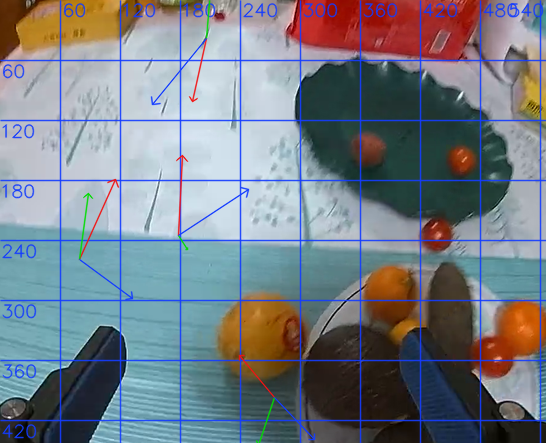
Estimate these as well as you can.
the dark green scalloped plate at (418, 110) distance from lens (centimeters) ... 40.5
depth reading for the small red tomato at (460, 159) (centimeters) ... 33.7
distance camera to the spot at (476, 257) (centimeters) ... 30.0
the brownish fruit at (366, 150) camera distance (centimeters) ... 32.4
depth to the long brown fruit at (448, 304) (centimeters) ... 20.8
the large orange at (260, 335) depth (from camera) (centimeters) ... 19.5
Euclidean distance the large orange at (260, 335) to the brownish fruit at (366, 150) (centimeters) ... 20.1
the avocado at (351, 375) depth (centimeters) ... 18.1
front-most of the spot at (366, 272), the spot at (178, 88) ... spot at (366, 272)
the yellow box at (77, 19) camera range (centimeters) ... 43.9
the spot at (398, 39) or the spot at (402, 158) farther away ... spot at (398, 39)
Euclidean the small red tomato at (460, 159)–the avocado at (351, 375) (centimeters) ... 25.6
